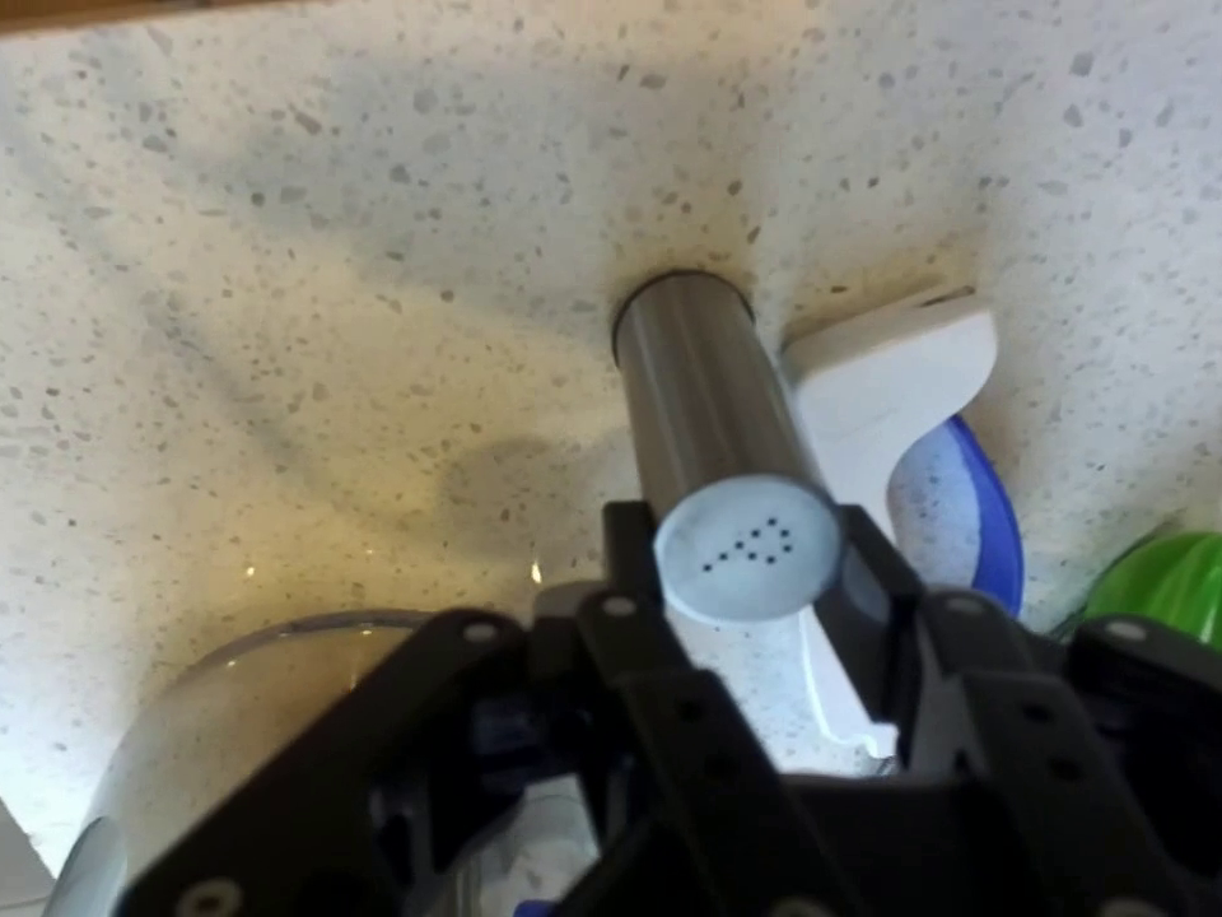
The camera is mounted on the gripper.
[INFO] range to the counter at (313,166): 19.5 centimetres
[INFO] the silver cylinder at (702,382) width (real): 2.9 centimetres
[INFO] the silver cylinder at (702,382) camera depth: 17.4 centimetres
